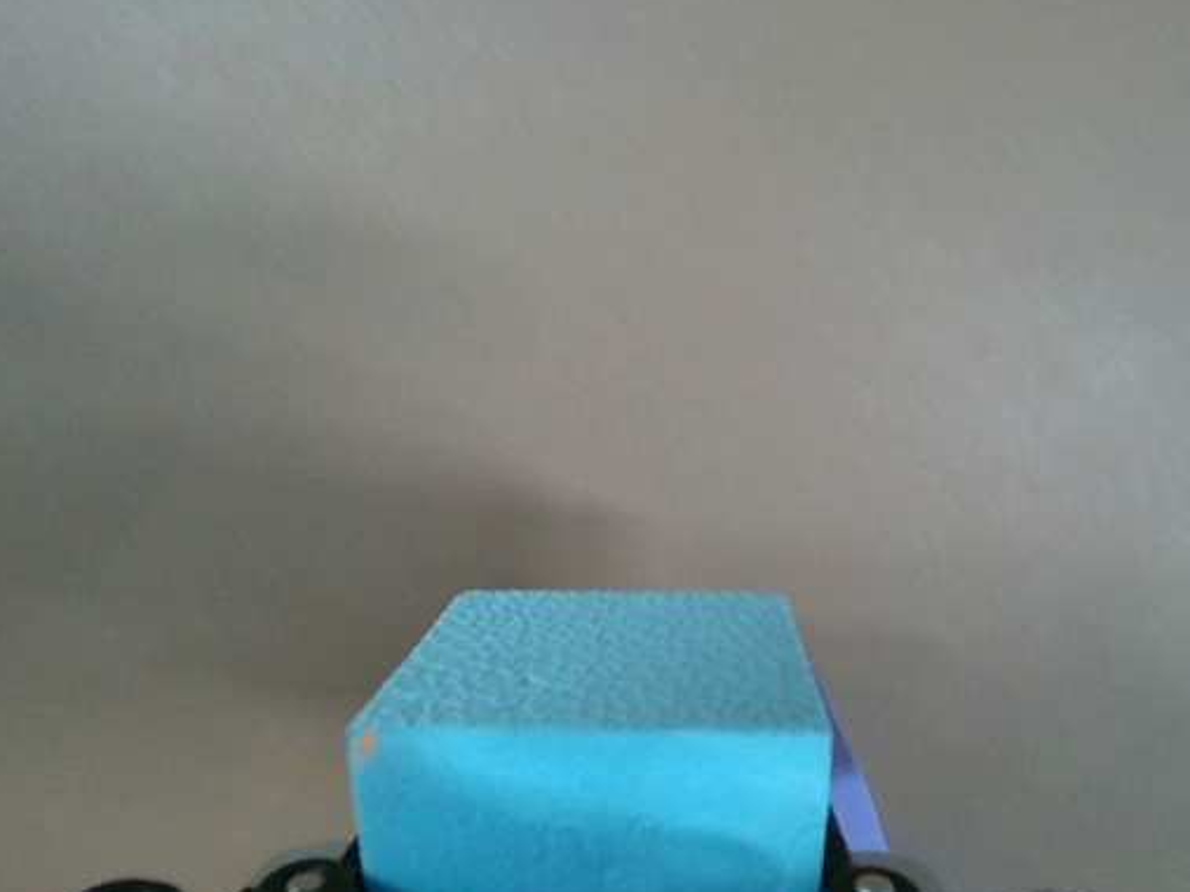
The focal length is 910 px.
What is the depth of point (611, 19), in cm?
21.2
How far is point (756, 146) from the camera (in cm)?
21.8
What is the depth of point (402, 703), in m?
0.112
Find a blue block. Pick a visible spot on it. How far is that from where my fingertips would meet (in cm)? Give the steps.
Where the fingertips would meet: at (614, 828), depth ≈ 16.4 cm
Blue block: at (595, 768), depth ≈ 10.7 cm
Forward = object depth - fingertip depth = 10.7 - 16.4 = -5.7 cm
Right of the fingertips ≈ 0.1 cm
Down from the fingertips ≈ -2.9 cm
Total distance = √(forward² + right² + down²) = √((-5.7)² + 0.1² + (-2.9)²) = 6.4 cm
